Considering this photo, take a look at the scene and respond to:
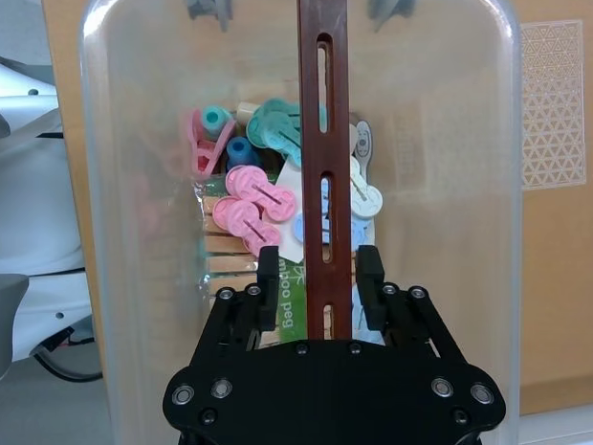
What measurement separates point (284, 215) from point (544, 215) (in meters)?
0.253

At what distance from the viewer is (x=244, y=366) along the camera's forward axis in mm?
117

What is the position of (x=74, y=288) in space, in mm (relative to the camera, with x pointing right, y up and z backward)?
(-273, -81, -454)

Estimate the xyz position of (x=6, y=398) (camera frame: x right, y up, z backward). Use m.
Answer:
(-0.627, -0.380, -0.798)

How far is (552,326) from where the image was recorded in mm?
364

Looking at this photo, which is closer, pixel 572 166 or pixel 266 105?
pixel 266 105

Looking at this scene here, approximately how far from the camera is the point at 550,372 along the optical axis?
1.210 feet

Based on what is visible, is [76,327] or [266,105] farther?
[76,327]

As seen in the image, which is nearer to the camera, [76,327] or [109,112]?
[109,112]

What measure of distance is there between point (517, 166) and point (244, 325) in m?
0.142

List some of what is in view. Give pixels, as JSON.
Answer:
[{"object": "handle bar", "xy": [324, 134]}]

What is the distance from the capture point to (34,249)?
0.432 metres

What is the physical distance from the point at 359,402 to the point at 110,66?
0.516 ft

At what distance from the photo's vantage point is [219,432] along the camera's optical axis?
0.324 ft

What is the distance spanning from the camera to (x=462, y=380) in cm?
11.1

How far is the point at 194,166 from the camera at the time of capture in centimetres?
29.2

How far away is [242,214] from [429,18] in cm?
16.3

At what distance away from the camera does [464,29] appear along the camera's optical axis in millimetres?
183
